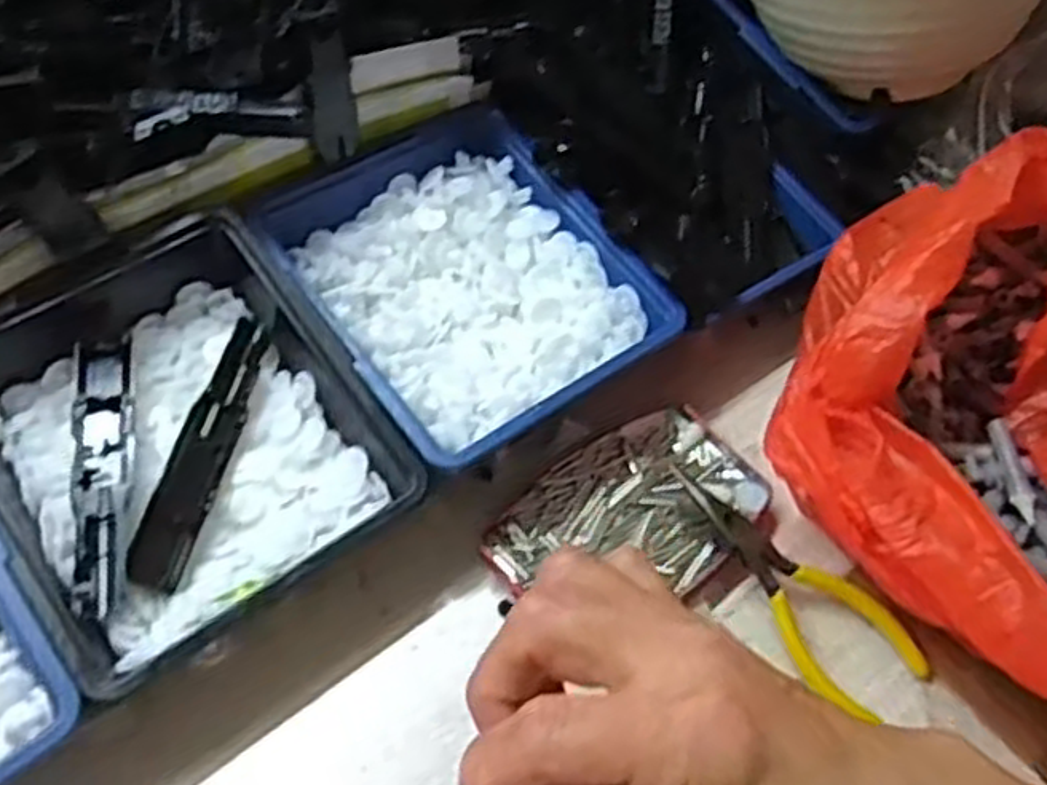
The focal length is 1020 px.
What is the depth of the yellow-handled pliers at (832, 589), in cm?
43.3
